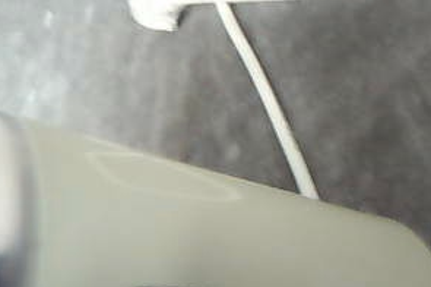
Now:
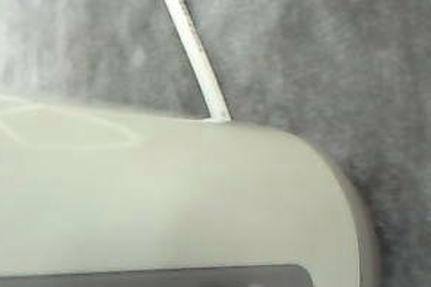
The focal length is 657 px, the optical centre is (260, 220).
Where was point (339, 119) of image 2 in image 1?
[425, 210]
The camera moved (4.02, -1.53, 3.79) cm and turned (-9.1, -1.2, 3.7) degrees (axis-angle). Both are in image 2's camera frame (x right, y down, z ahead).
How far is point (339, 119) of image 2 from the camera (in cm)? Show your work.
In image 1: (425, 210)
Lens distortion: small
Without the rotation = (425, 210) rotated by (9.1, 1.2, -3.7) degrees = (438, 93)
Disparity in x = 438 − 339 = 99 px
Pixels from centre = 438 − 260 = 178 px
Depth = (focal length × move right − pixels from centre × move ahead) / disparity = (657 × 4.02 − 178 × 3.79) / 99 = (2641.14 − 674.62) / 99 = 1966.52 / 99 = 19.9 cm
